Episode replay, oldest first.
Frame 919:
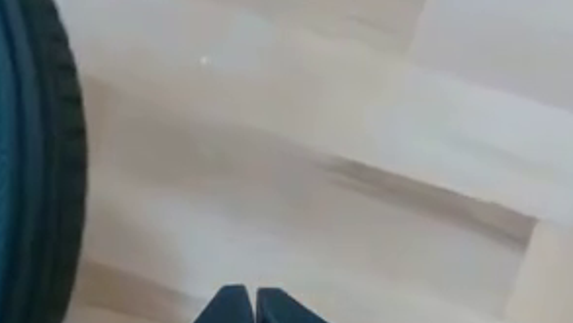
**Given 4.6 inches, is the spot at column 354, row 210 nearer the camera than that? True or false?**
false

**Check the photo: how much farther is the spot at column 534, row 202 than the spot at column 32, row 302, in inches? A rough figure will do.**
Close to 7 inches.

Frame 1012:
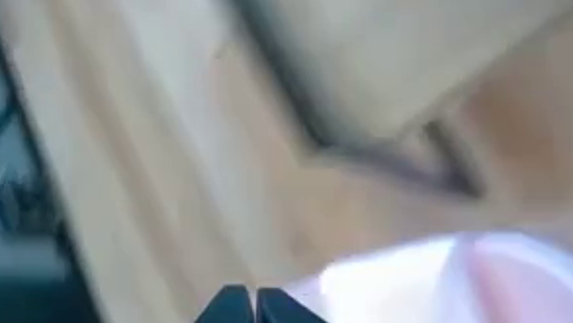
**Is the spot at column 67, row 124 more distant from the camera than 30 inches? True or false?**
false

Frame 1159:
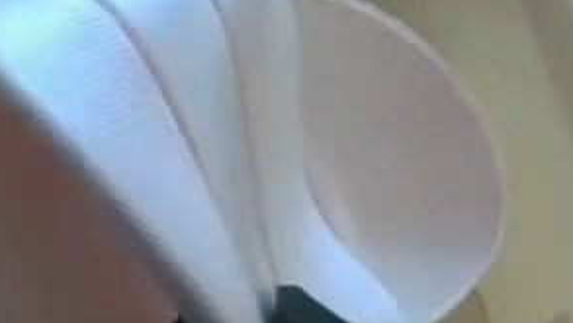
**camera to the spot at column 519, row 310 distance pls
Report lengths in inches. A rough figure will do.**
Around 8 inches.

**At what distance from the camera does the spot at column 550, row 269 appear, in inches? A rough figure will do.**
That's 8 inches.

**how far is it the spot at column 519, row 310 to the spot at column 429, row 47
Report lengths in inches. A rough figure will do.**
Somewhere around 3 inches.

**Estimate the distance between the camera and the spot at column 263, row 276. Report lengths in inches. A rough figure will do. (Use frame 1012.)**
16 inches.

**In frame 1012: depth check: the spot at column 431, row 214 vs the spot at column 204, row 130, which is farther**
The spot at column 204, row 130 is the more distant one.

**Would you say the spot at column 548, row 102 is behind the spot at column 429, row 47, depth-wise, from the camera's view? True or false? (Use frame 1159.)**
true

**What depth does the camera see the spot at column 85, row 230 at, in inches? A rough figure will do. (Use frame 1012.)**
It's about 20 inches away.

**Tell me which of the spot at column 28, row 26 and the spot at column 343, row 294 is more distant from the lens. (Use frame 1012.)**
The spot at column 28, row 26 is more distant.

